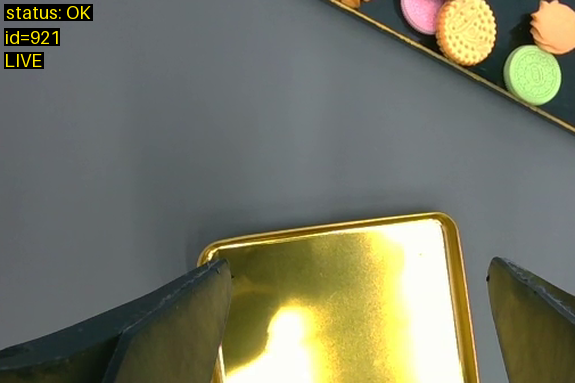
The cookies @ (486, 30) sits 23.8 centimeters from the gripper's fingertips.
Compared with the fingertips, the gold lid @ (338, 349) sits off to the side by 1.3 centimeters to the left.
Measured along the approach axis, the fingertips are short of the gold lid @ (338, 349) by 4.2 centimeters.
